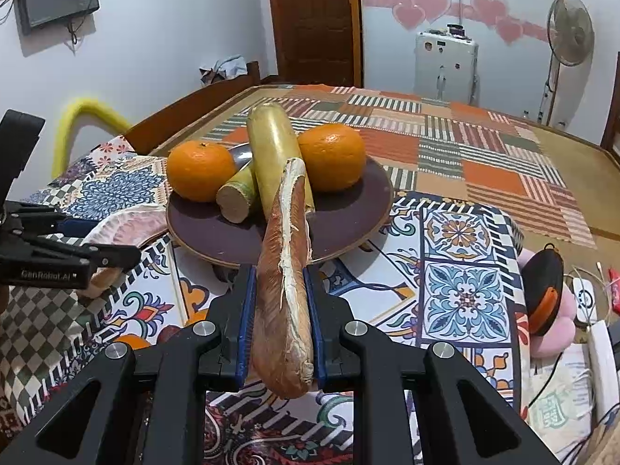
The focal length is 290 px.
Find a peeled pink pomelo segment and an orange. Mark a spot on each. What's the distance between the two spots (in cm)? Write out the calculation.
Peeled pink pomelo segment: pixel (138, 224), depth ≈ 24.3 cm
Orange: pixel (334, 151), depth ≈ 22.4 cm
Offset across the image ≈ 18.3 cm
Depth offset = 24.3 - 22.4 = 1.9 cm
Distance = √(offset across the image² + depth offset²) = √(18.3² + 1.9²) = 18.4 cm
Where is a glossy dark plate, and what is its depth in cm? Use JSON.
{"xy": [344, 218], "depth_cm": 22.3}
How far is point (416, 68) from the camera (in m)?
1.397
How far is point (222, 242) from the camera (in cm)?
21.3
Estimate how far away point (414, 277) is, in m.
0.180
